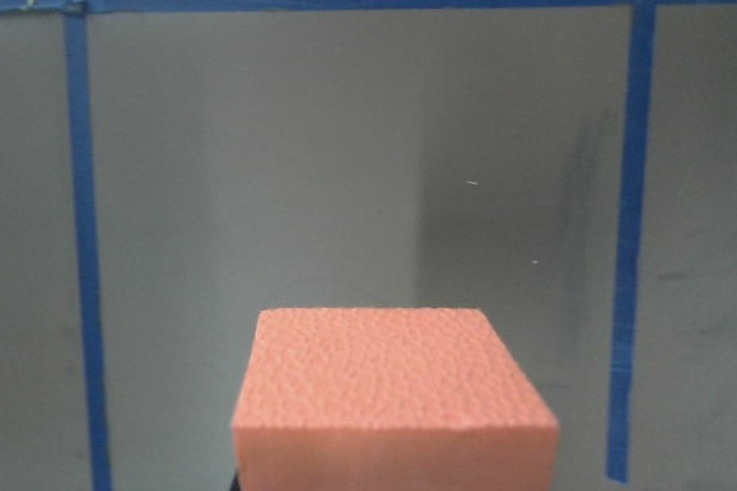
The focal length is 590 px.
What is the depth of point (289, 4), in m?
0.253
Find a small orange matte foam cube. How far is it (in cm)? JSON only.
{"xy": [396, 439], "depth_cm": 10.5}
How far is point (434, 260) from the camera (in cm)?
26.4
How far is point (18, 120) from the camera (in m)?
0.267
